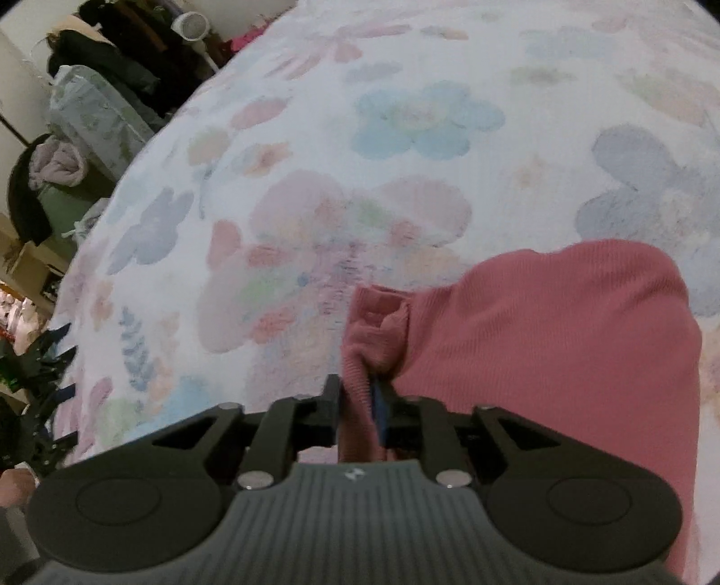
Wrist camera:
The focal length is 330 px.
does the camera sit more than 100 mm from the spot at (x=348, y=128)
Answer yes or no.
Yes
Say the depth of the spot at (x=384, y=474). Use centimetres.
Its depth is about 5.9 cm.
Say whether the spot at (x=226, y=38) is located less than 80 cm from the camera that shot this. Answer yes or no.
No
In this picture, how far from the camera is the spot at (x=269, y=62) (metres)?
The camera is 0.598 m from the spot at (x=269, y=62).
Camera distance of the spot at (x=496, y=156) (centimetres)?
22.5 cm, roughly.
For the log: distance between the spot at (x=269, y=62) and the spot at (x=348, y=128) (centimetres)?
Looks like 49.3 cm.
